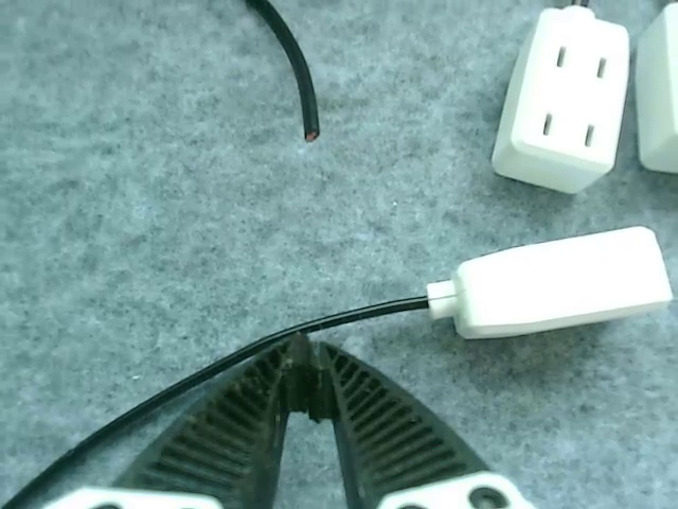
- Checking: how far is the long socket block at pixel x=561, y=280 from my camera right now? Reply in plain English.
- It's 12.0 centimeters away.
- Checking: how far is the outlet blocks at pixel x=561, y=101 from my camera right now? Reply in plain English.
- It's 13.4 centimeters away.
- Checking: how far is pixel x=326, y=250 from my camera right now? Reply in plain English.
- It's 14.7 centimeters away.
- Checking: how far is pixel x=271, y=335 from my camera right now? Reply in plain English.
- It's 14.1 centimeters away.
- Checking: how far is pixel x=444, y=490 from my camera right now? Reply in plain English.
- It's 7.4 centimeters away.
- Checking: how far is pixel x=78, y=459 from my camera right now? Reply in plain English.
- It's 13.6 centimeters away.
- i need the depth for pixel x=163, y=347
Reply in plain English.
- Depth: 14.2 centimeters.
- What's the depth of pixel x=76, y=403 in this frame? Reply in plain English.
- Pixel x=76, y=403 sits about 13.9 centimeters away.
